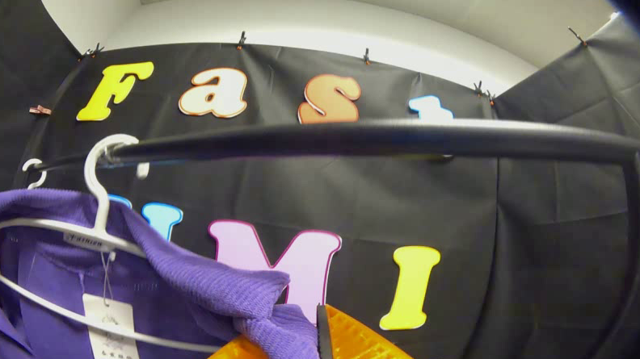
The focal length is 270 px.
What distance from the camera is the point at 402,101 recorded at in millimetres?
862

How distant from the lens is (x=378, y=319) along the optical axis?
59.3 cm

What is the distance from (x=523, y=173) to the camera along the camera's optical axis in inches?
29.60

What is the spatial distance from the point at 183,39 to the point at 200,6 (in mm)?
506

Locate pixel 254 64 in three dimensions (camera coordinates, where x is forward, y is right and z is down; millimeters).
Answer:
(814, -226, -464)

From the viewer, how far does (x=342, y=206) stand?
692mm

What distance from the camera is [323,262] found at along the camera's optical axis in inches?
24.77

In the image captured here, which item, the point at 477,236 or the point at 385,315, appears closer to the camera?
the point at 385,315

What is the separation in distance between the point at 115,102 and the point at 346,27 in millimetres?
1375

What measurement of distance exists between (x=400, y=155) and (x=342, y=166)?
62.7cm

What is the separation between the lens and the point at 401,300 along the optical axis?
62.0 centimetres

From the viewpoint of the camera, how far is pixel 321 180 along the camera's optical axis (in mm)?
710

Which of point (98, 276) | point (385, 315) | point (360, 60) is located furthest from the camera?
point (360, 60)

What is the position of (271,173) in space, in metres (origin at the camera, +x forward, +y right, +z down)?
(0.696, -0.133, -0.018)

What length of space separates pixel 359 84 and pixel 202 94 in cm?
53.5

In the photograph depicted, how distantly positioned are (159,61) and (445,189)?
3.767 feet

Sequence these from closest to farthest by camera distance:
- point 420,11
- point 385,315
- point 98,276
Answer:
point 98,276, point 385,315, point 420,11

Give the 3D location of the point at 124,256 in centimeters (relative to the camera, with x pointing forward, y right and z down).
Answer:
(15.4, -15.4, 6.9)

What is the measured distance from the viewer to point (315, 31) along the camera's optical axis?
131.0cm

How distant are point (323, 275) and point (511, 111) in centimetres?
108.2

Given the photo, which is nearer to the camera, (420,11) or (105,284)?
(105,284)

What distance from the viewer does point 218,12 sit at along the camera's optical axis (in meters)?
1.337

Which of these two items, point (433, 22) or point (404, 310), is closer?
point (404, 310)
